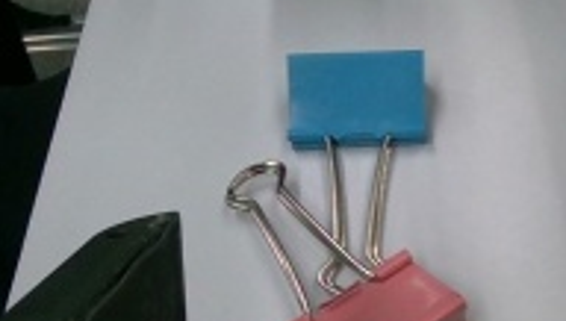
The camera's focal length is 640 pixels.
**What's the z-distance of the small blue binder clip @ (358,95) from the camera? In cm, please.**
19.1cm

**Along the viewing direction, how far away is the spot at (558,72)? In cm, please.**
20.2cm

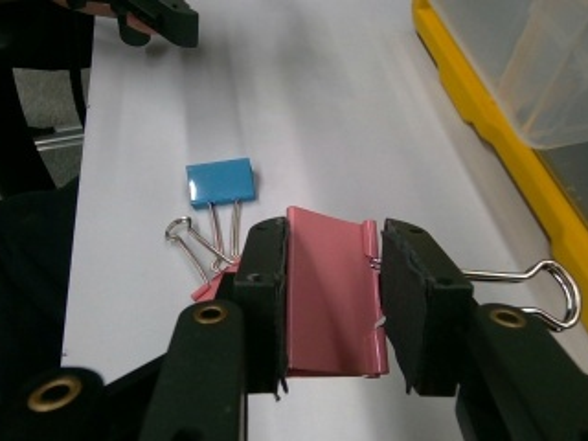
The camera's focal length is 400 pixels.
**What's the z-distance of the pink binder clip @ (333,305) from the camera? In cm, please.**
9.6cm

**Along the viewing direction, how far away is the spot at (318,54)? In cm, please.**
34.9cm

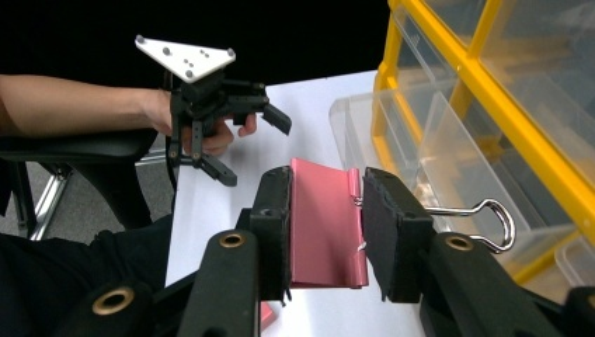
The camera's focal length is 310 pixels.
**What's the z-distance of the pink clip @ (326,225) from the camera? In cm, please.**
9.9cm

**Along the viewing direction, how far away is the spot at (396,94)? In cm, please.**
21.9cm

